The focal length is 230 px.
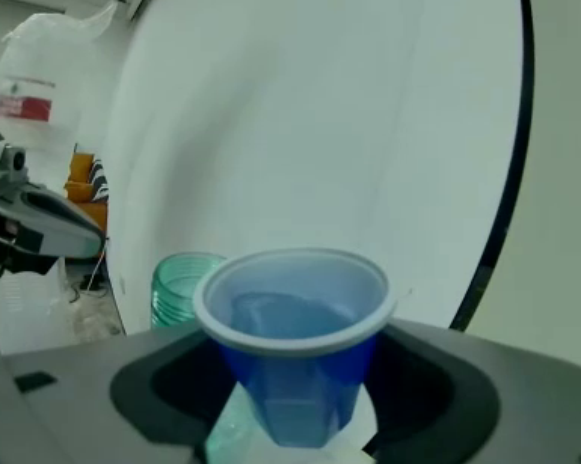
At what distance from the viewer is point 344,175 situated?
0.208m

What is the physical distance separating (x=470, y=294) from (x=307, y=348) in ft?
0.490

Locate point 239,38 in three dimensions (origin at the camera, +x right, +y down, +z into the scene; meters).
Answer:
(-0.097, -0.352, 0.324)

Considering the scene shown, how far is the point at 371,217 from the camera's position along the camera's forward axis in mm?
193

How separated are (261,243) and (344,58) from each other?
0.779ft

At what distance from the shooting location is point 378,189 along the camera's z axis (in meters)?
0.188

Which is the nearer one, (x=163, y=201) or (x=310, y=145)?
(x=310, y=145)

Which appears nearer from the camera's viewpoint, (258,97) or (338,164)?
(338,164)

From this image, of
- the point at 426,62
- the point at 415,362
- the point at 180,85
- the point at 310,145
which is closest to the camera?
the point at 415,362

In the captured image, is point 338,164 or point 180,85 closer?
point 338,164

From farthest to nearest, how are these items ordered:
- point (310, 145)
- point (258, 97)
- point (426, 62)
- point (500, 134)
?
point (258, 97), point (310, 145), point (426, 62), point (500, 134)

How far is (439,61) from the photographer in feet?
0.456

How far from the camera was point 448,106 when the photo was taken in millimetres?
142

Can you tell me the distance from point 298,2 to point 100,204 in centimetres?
176.2

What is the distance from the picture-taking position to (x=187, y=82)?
1.508ft

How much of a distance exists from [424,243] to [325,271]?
10.0 cm

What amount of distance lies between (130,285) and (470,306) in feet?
3.346

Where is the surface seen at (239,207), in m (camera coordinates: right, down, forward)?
(-0.072, -0.034, 0.315)

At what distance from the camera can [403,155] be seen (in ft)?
0.561

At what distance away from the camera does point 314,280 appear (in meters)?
0.120

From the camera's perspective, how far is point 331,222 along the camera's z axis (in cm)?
22.0

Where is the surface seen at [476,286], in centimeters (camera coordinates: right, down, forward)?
(13.7, 4.5, 14.2)

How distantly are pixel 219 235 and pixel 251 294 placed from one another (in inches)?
9.71
